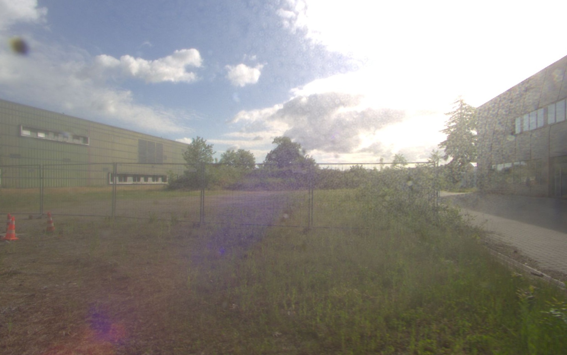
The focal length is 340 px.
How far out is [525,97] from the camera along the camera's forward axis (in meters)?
30.4

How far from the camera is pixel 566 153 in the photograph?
971 inches

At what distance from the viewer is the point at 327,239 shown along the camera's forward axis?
8498 mm

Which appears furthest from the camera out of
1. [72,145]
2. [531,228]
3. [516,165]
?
[72,145]

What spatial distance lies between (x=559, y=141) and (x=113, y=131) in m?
57.5

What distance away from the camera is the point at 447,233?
811 cm

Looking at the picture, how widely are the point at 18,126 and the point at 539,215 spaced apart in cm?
4957

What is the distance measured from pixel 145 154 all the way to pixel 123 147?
6.46 m

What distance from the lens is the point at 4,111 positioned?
37756 millimetres

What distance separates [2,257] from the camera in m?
6.20

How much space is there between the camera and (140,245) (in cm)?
760

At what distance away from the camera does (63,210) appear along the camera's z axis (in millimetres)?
15009

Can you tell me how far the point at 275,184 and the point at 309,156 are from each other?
77.2 ft

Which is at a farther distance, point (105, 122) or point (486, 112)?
point (105, 122)

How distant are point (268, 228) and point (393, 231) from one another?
3.57m

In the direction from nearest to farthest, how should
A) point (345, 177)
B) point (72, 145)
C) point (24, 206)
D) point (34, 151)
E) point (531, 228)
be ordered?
point (531, 228) → point (24, 206) → point (34, 151) → point (72, 145) → point (345, 177)

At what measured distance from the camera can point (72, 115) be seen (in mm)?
47321

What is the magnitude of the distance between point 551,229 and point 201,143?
47487mm

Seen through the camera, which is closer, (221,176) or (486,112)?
(486,112)

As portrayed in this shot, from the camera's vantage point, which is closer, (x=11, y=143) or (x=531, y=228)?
(x=531, y=228)

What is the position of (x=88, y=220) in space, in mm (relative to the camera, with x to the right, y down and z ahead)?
(-6420, 1362, 10920)

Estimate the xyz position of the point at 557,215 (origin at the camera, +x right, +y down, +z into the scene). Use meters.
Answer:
(11.35, 1.52, 14.27)

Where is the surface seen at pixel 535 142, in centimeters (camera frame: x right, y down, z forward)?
(2093, -281, 2859)
